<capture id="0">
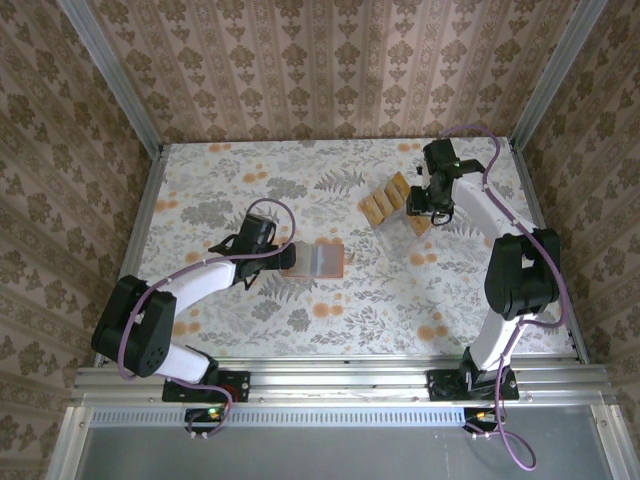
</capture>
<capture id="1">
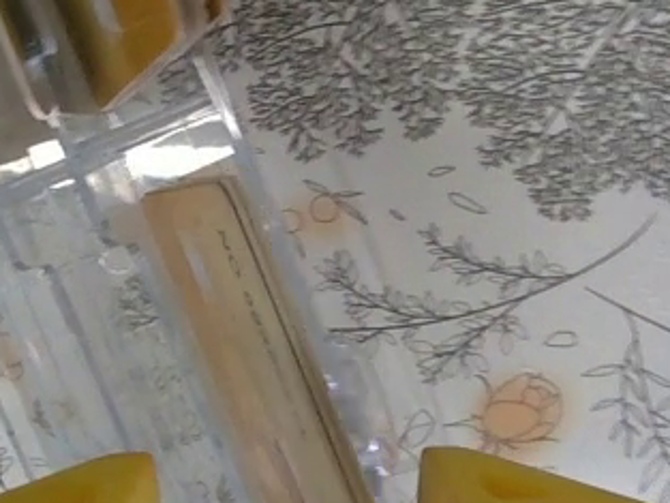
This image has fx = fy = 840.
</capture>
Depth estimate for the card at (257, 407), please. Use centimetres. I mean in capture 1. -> 20.9
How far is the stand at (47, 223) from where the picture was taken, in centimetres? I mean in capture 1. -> 20.6
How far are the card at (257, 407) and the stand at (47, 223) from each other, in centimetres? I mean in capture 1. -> 6.9
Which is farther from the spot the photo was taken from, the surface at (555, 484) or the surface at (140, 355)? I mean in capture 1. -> surface at (140, 355)
